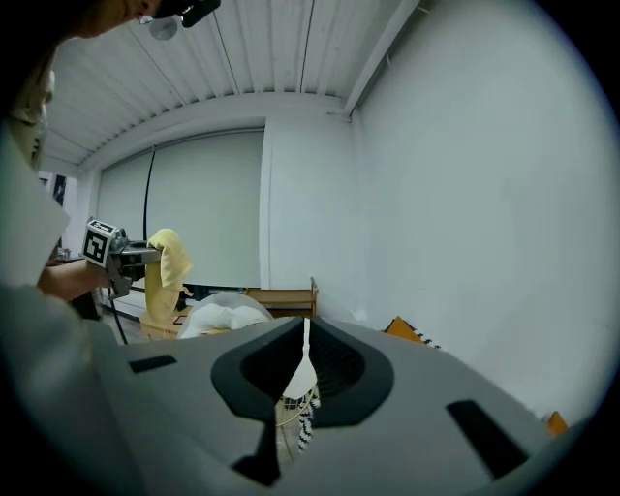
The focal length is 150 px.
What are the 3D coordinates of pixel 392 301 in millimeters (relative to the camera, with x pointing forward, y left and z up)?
(991, -633, -434)

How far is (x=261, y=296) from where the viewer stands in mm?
1285

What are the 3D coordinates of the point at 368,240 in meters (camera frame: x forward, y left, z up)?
(1.385, -0.579, 0.041)

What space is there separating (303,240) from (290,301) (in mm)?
614

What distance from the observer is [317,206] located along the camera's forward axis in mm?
1483

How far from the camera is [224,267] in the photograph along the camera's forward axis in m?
1.548

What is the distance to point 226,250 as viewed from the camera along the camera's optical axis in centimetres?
154.1

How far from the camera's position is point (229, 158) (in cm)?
149.6

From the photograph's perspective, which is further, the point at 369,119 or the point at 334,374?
the point at 369,119

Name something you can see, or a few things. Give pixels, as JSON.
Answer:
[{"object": "thin slit", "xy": [305, 328]}, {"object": "hanging cloth", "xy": [163, 276]}]

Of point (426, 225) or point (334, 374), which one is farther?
point (426, 225)

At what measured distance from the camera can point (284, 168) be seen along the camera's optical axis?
143.9 cm

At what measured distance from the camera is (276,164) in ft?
4.693

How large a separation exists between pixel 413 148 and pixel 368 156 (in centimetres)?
62.6

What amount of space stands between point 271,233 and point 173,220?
1367 mm

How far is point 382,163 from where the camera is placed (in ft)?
3.594

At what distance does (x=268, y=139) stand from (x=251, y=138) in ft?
1.048

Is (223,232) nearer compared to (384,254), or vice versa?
(384,254)
